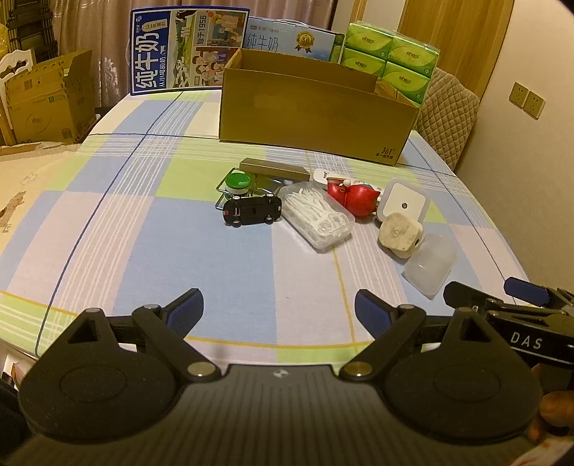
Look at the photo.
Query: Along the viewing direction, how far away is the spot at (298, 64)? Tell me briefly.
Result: The range from the camera to the spot at (298, 64) is 20.0 inches.
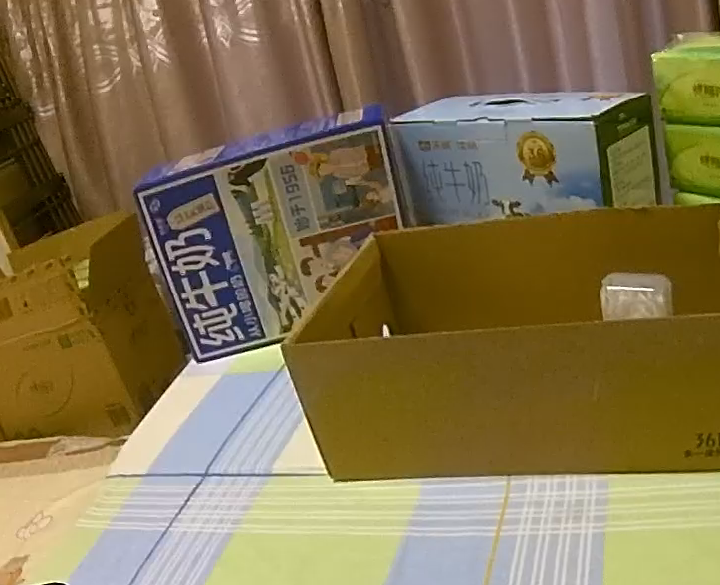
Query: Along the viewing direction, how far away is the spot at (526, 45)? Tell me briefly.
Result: The range from the camera to the spot at (526, 45) is 62.5 inches.
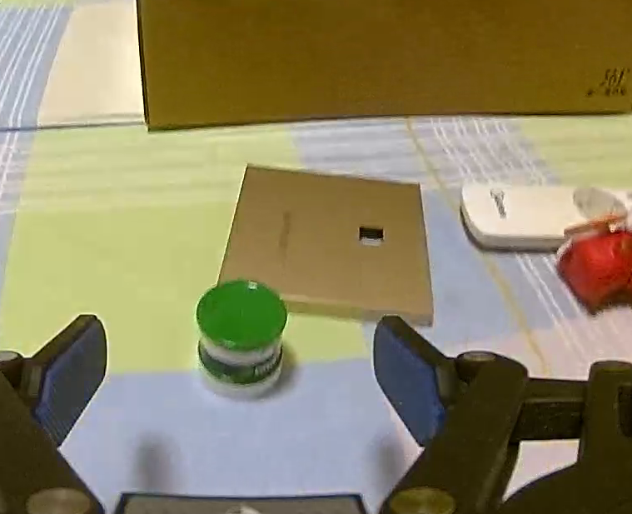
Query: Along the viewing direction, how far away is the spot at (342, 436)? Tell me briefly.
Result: The range from the camera to the spot at (342, 436) is 8.4 inches.
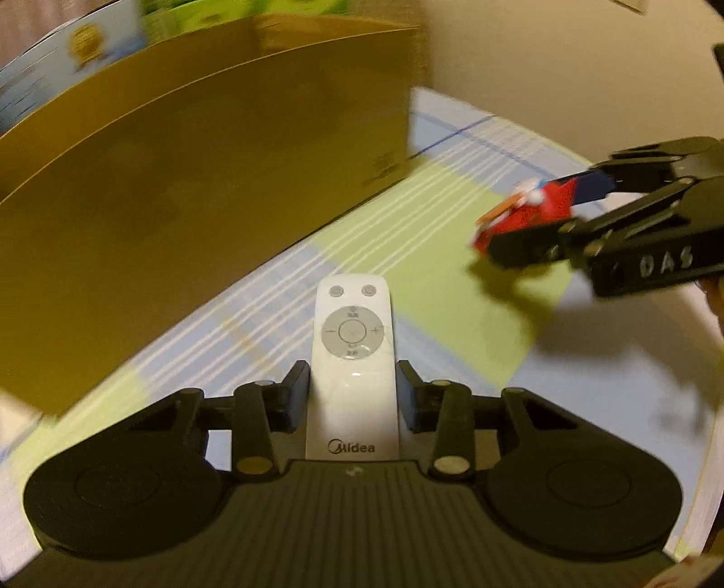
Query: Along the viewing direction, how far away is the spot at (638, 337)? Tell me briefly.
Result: The range from the camera to the spot at (638, 337) is 6.7 inches.
